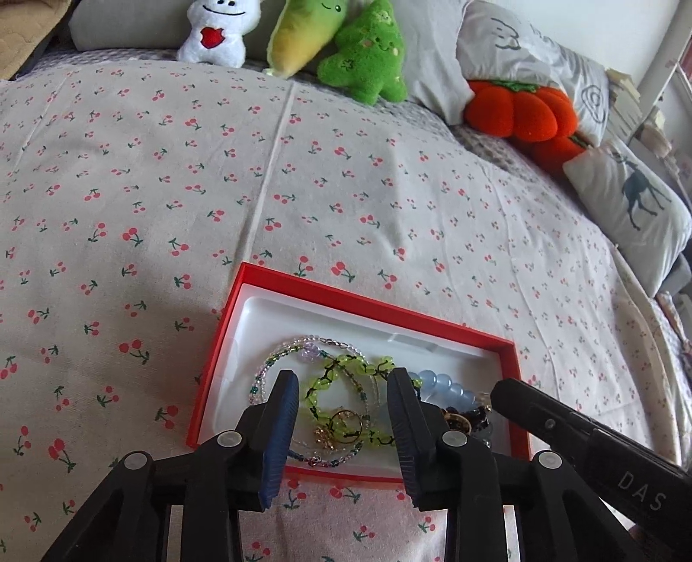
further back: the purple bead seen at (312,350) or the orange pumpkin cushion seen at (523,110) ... the orange pumpkin cushion
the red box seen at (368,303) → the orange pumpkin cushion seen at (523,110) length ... 70cm
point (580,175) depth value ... 58cm
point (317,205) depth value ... 28cm
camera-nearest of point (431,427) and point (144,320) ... point (431,427)
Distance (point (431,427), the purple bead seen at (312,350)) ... 9cm
